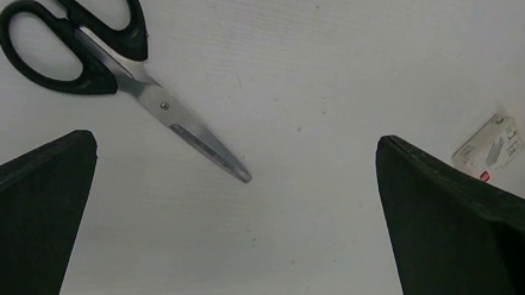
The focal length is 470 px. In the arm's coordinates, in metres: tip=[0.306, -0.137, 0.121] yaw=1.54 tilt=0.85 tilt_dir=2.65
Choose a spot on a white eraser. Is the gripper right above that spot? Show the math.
White eraser: pixel (497, 144)
Where the gripper would land: (149, 96)
Offset right in the picture: about 0.255 m
Offset up in the picture: about -0.051 m
Picture right, in the arm's axes = (cos(yaw), sin(yaw)) = (cos(1.54), sin(1.54)) = (0.031, 1.000)
Picture up, in the arm's axes = (-sin(yaw), cos(yaw)) = (-1.000, 0.031)
Move = offset right * picture right + offset up * picture up = 0.255 * (0.031, 1.000) + (-0.051) * (-1.000, 0.031) = (0.059, 0.253) m
Target = tip + move = (0.306, -0.137) + (0.059, 0.253) = (0.365, 0.116) m
Distance to move = sqrt(0.059^2 + 0.253^2) = 0.260 m
Lined up (within 0.02 m)? 0.260 >= 0.02, so no
